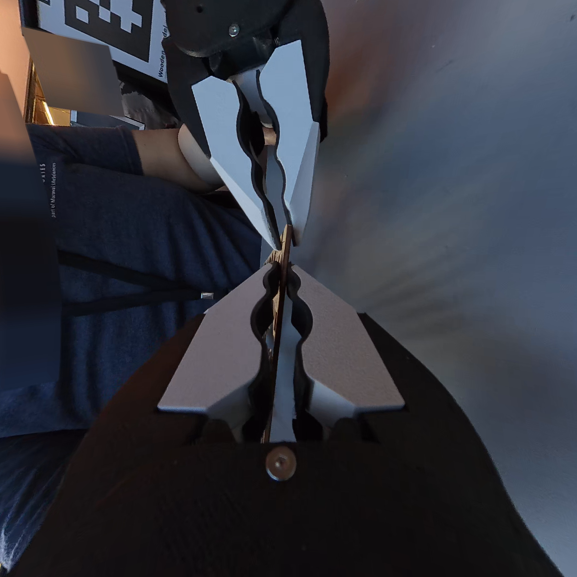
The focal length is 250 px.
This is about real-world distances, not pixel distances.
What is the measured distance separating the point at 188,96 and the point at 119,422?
6.42 inches

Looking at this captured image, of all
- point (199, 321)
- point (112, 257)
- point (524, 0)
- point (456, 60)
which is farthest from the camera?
point (112, 257)

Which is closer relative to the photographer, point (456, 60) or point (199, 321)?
point (199, 321)

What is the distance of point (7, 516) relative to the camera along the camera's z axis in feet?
0.745

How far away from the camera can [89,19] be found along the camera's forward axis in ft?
1.690

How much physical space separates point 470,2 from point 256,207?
0.157m

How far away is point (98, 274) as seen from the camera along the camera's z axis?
298 mm

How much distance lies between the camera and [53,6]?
0.487 meters

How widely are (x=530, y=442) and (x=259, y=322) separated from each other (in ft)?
0.398

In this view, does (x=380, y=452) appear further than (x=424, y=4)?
No

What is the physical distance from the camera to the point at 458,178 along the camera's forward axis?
135mm

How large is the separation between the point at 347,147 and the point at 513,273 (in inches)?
5.92

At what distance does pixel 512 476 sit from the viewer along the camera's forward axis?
0.110 meters

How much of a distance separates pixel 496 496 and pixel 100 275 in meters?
0.367

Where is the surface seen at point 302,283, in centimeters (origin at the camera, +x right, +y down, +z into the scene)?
(0.6, -0.3, 11.3)

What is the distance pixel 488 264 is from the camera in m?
0.122

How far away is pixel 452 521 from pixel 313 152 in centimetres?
14.6

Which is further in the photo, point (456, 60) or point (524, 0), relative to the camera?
point (456, 60)

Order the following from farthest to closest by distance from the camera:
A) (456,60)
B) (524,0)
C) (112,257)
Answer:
(112,257) → (456,60) → (524,0)

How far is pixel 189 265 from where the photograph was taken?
1.085 ft

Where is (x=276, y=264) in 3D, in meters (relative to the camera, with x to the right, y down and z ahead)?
(-0.007, -0.013, 0.129)

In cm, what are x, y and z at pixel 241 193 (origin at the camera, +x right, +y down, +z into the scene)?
(-2.7, -5.4, 14.3)

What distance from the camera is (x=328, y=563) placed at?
39 millimetres
